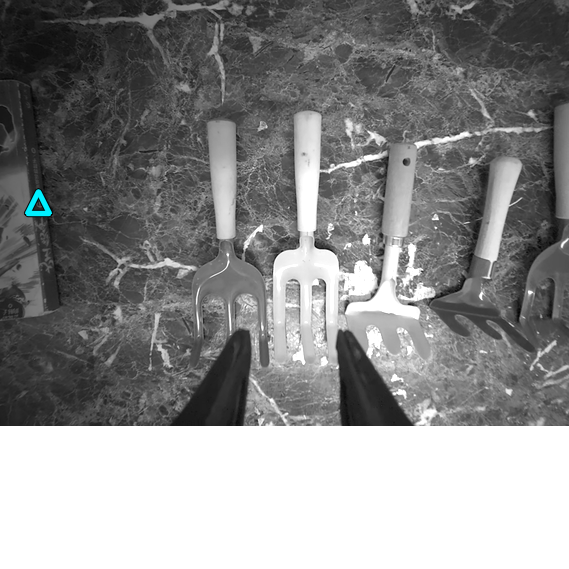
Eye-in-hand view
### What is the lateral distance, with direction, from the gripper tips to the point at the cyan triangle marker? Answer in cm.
23.7 centimetres left or so.

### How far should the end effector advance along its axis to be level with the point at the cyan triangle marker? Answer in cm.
14.6 centimetres along the approach axis.

